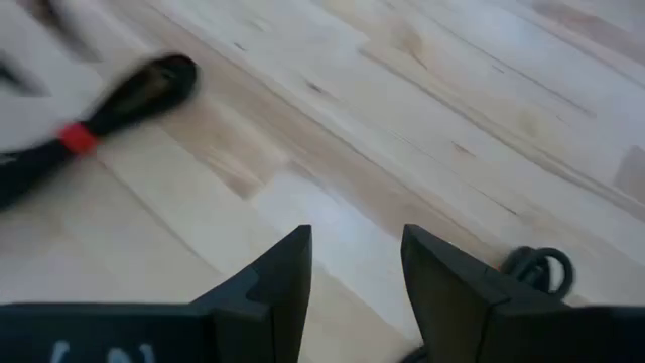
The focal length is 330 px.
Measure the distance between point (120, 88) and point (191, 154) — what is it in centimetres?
7.7

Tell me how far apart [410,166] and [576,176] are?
4.76 inches

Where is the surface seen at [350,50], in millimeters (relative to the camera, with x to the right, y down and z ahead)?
(20, -113, 279)

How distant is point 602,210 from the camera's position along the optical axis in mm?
225

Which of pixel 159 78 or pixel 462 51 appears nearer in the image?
pixel 159 78

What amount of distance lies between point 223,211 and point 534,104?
252 mm

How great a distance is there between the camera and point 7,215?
0.700ft

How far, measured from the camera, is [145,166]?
0.230m

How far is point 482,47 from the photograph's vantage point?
11.22 inches

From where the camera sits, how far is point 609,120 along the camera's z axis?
25.7 cm

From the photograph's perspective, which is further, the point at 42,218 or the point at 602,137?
the point at 602,137

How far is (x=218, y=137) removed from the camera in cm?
24.1

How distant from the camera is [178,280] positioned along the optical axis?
19.9cm

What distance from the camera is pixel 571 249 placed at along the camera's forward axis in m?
0.213

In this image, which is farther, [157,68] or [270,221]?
[157,68]

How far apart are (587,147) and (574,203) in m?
0.051

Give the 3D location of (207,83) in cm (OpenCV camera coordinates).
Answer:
(-9.5, -8.0, 26.2)
